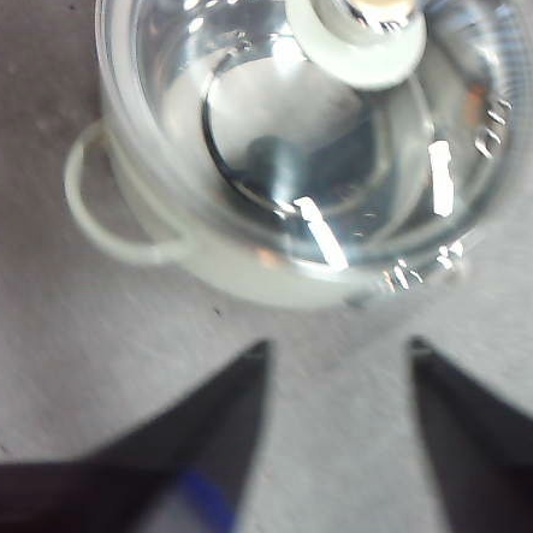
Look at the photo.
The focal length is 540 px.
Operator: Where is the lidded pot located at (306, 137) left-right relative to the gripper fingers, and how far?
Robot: Around 1.0 inches to the left.
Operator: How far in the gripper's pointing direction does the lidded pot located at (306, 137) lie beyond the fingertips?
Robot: 12.0 inches from the fingertips.
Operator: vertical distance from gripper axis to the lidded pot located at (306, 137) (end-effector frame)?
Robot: Roughly 0.1 inches up.
